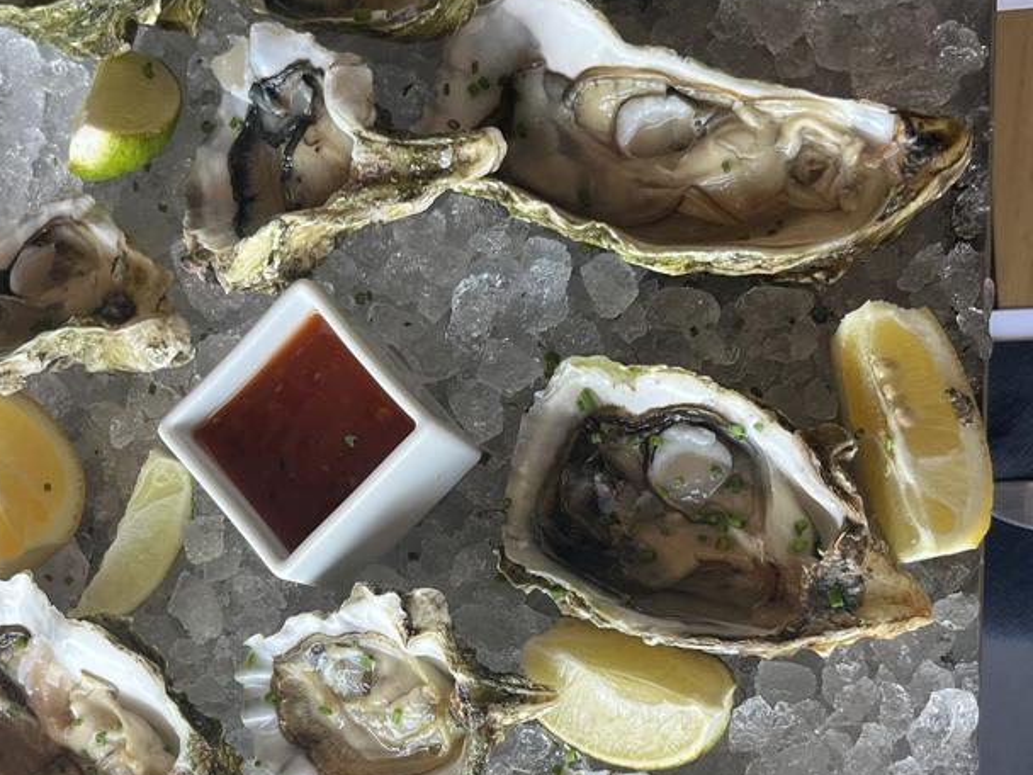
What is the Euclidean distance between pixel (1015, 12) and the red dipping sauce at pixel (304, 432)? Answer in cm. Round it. 25 centimetres
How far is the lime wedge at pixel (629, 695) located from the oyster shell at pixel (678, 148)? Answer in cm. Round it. 14 centimetres
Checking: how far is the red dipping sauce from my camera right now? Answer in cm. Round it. 50 centimetres
